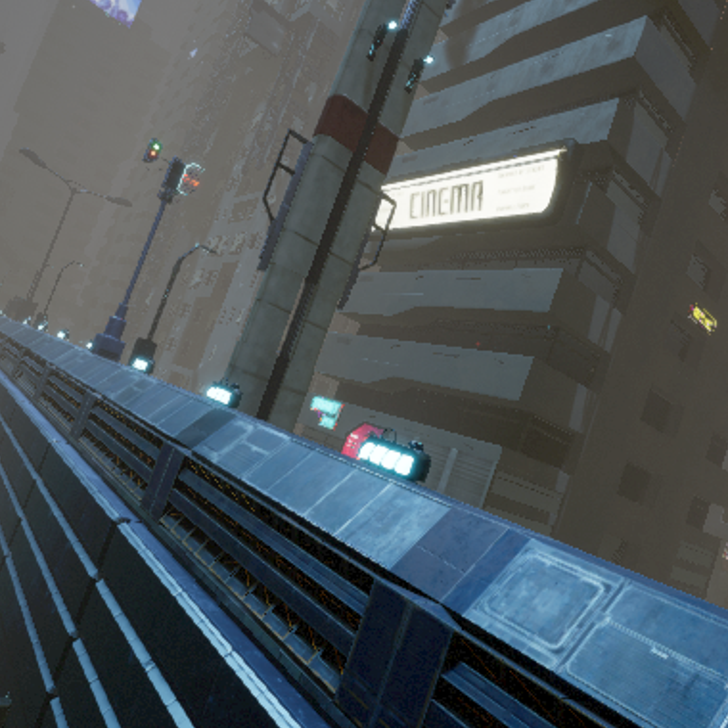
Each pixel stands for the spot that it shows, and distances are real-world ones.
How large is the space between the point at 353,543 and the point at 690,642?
3107 mm

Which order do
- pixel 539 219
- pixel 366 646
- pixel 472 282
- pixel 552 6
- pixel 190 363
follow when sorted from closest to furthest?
1. pixel 366 646
2. pixel 539 219
3. pixel 472 282
4. pixel 552 6
5. pixel 190 363

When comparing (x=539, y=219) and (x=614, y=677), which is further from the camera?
(x=539, y=219)

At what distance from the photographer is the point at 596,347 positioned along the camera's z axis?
21.6m

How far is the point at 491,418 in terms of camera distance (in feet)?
70.6

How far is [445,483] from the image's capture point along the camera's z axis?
66.2ft

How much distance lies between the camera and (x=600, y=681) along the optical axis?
3930 millimetres

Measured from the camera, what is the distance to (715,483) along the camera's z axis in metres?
27.8

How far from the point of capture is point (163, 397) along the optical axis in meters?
12.3

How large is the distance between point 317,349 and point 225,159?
47597 mm

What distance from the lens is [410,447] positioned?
27.0ft

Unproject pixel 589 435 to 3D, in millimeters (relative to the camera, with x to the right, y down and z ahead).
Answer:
(7896, 2582, 21603)

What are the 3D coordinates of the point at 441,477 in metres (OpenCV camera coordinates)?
(2.57, 3.86, 20.40)

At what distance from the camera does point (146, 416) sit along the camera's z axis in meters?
11.8

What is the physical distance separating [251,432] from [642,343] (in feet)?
60.0

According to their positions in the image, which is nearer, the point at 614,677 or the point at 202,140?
the point at 614,677

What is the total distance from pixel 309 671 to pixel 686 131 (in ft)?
78.7

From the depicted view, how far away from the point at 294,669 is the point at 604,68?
22298 millimetres

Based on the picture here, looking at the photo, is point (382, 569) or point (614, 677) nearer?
point (614, 677)

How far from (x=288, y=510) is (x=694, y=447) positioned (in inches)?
960

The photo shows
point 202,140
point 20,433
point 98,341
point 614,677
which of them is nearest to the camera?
point 614,677

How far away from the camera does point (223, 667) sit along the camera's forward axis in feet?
20.0

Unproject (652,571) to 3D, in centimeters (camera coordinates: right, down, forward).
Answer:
(1199, 873, 2540)
